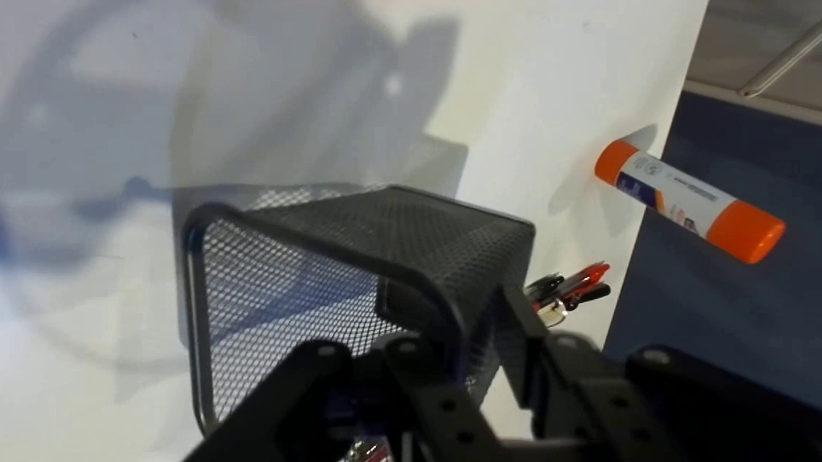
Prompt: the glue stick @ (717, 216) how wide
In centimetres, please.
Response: 2.5 cm

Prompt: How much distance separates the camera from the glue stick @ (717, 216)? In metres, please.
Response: 0.284 m

